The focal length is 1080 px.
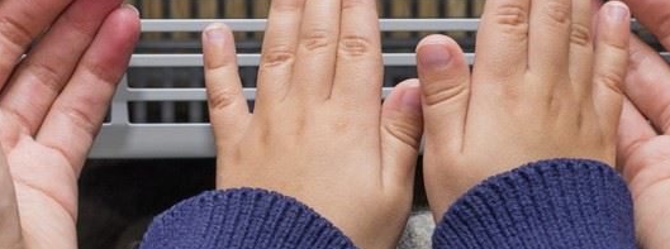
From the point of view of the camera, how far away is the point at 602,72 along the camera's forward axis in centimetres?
60

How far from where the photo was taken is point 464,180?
592mm

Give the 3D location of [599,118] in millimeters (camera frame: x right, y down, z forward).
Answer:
(151, -4, 611)

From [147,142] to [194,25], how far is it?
0.24 ft

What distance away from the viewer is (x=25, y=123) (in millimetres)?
654

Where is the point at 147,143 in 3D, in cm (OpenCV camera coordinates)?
(-10, 1, 61)

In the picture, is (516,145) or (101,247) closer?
(516,145)

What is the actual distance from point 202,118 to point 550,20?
244 millimetres

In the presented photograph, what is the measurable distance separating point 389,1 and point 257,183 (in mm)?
162

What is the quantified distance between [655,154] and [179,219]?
11.0 inches

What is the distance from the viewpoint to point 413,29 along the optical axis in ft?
1.92

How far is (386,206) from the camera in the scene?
0.61m

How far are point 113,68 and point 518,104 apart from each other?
22 cm

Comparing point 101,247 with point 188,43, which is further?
point 101,247

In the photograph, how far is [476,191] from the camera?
23.1 inches

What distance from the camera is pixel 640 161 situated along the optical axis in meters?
0.64

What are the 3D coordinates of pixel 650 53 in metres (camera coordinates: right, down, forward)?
(0.19, -0.04, 0.63)

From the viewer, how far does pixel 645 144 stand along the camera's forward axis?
2.10ft

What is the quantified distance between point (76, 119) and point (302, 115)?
0.42 feet

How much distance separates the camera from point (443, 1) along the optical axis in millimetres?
702

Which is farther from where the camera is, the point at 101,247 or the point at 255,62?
the point at 101,247
